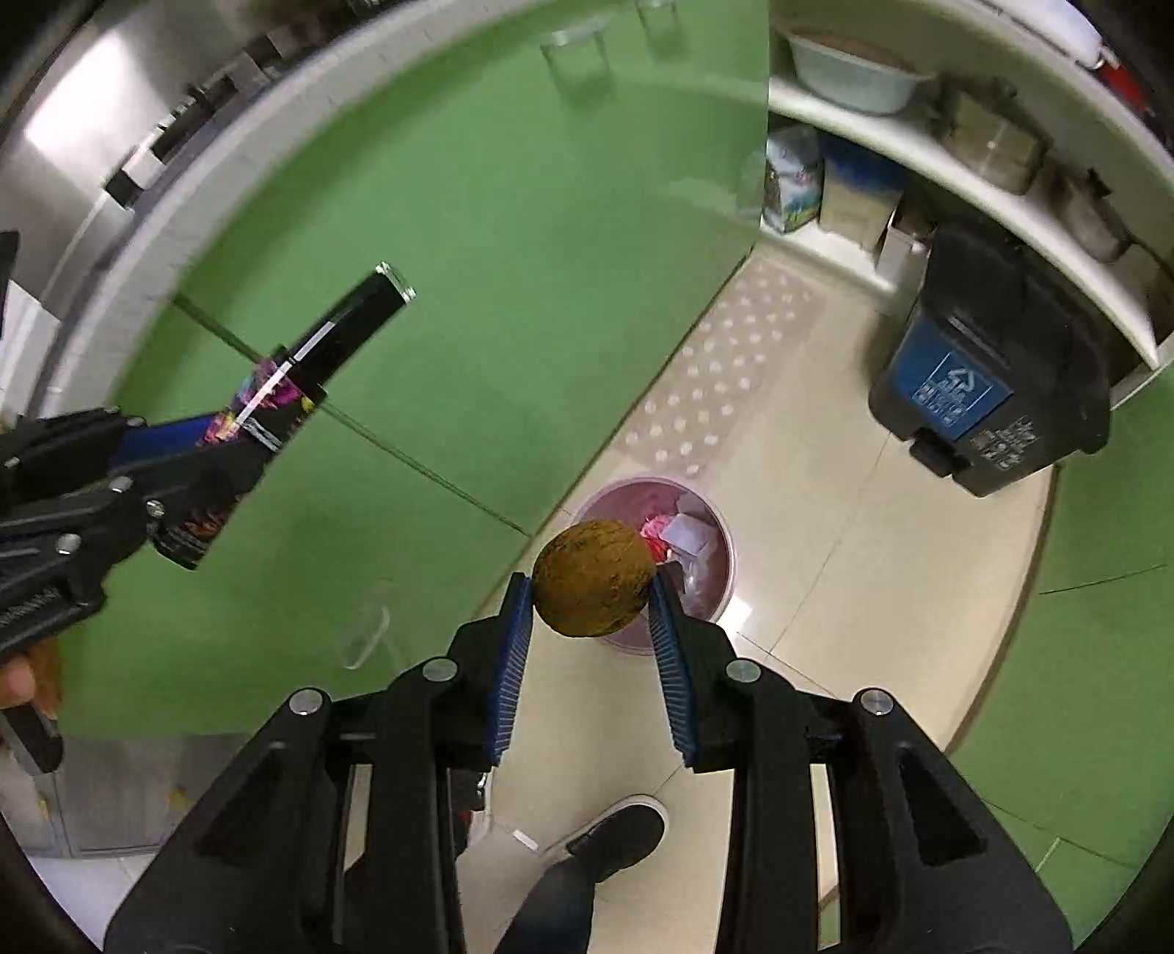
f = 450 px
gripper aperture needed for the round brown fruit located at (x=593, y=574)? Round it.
0.03 m
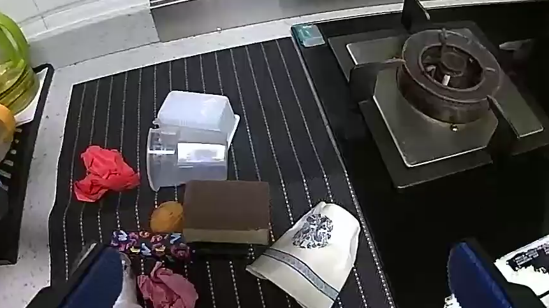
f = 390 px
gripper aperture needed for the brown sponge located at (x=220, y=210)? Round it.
0.07 m
